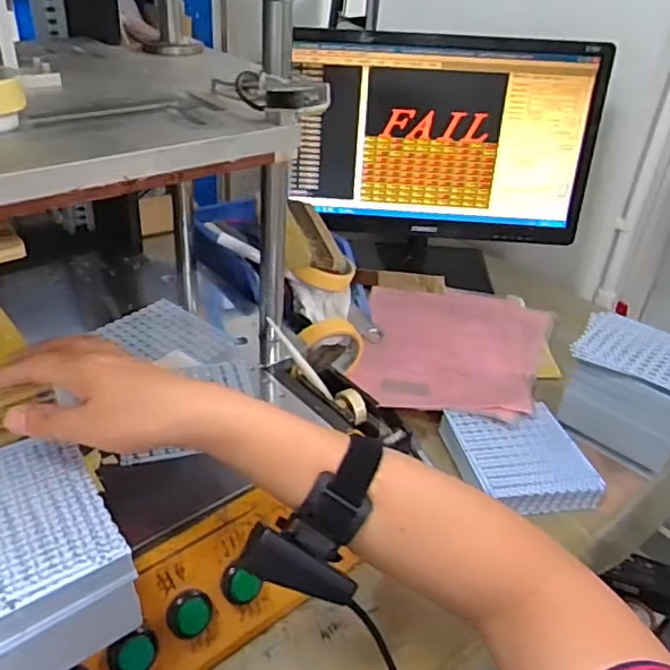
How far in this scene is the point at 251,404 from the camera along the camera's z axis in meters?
0.38

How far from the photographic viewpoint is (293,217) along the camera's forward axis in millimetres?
774

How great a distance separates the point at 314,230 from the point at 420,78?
0.27 meters

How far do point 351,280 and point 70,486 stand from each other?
46.5 centimetres

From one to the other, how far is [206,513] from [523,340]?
1.662 ft

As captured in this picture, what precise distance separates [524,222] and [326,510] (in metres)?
0.68

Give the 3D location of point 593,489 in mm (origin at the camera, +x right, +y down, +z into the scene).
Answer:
(244, 146, 603)

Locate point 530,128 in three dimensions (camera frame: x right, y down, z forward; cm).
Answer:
(26.5, -28.2, 85.7)

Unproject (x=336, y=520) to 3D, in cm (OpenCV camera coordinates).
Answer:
(0.1, 10.8, 36.8)

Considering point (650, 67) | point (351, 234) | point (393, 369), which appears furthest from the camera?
point (351, 234)

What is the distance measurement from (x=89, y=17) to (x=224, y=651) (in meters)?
0.66

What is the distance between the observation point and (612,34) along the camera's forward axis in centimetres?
87.8

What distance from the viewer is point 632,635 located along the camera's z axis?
0.35 meters

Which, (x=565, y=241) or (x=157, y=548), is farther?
(x=565, y=241)

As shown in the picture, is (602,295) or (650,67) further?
(602,295)

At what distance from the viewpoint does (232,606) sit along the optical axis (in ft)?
1.54

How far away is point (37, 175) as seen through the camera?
13.41 inches

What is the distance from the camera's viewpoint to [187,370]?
60.6 centimetres

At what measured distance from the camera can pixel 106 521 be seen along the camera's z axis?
36.3 centimetres

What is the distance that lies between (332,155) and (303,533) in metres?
0.63

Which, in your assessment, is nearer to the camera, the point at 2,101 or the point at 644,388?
the point at 2,101

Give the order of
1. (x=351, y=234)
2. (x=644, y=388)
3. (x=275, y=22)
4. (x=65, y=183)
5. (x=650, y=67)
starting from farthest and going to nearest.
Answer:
(x=351, y=234), (x=650, y=67), (x=644, y=388), (x=275, y=22), (x=65, y=183)

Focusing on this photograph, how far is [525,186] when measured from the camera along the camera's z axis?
34.99 inches
